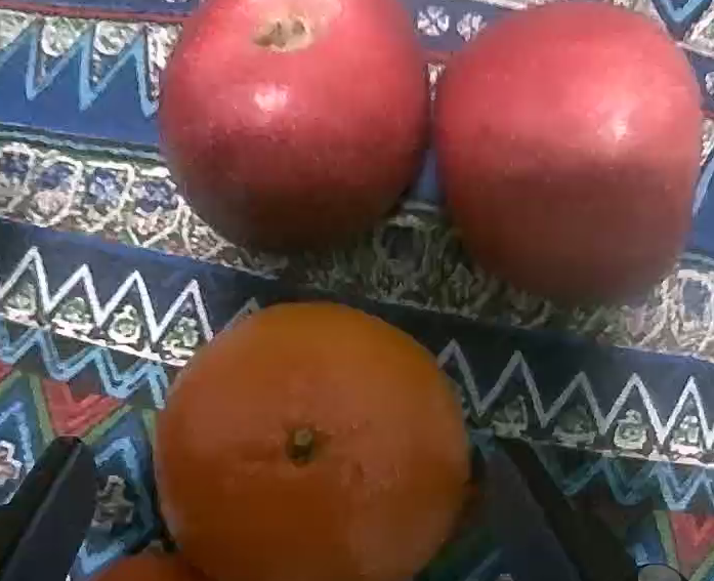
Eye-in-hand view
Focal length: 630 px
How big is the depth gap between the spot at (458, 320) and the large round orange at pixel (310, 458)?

6.2cm

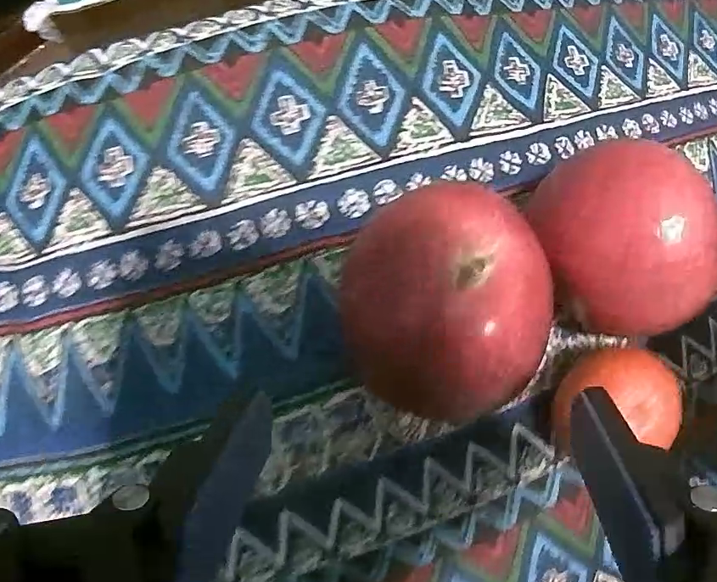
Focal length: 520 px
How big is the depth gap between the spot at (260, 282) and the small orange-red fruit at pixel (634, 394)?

4.0cm

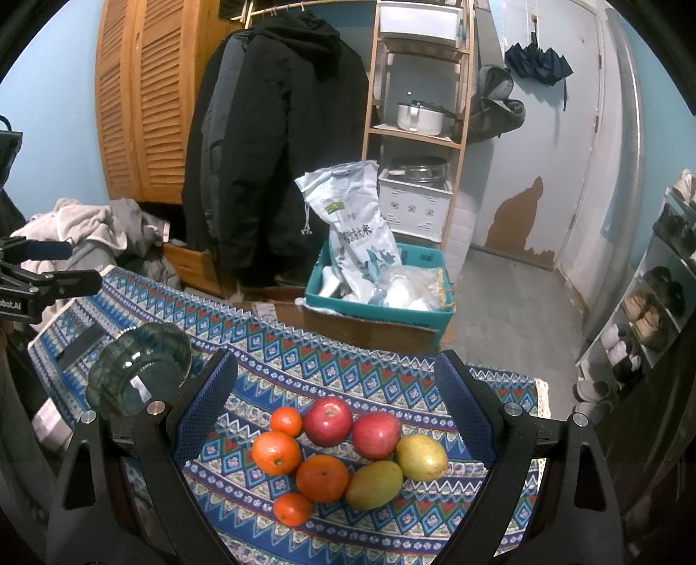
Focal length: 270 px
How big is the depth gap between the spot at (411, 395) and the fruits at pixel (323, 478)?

14.5cm

